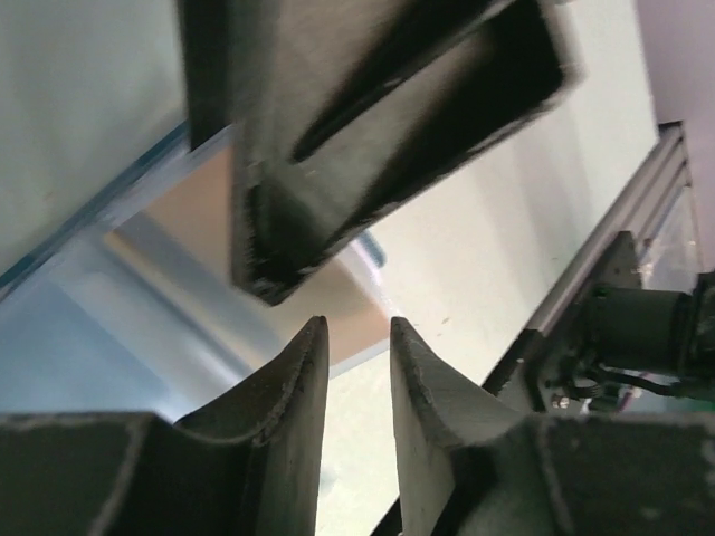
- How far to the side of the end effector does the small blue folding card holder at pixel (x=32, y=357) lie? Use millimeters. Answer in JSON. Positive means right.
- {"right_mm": -90}
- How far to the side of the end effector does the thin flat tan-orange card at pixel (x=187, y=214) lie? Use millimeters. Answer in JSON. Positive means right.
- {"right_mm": -56}
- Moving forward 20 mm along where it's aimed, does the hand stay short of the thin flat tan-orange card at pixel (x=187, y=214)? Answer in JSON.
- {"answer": true}
